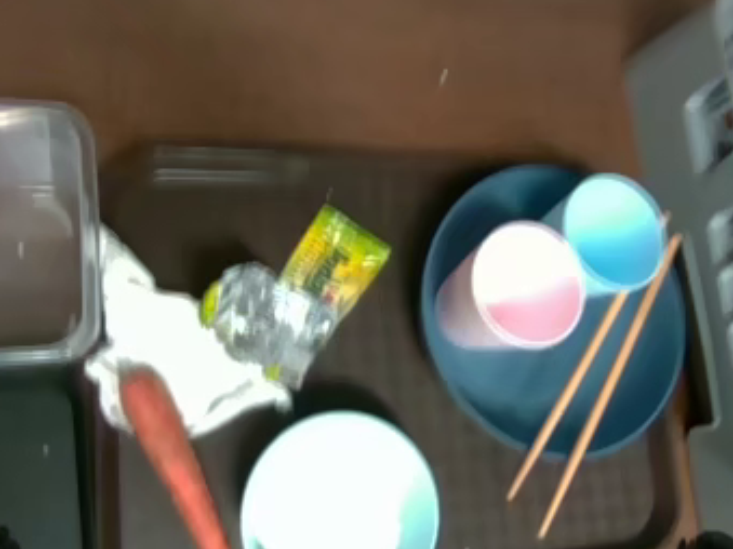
Prompt: the crumpled white tissue @ [154, 336] further than 200 mm from cam
a. Yes
b. No
Response: a

Prompt: Please report the distance between the lens and the surface at [76, 299].
a. 246 mm
b. 434 mm
c. 764 mm
d. 140 mm
Response: b

Prompt: Estimate the distance from the camera to the surface at [247, 467].
a. 124 mm
b. 287 mm
c. 438 mm
d. 188 mm
Response: c

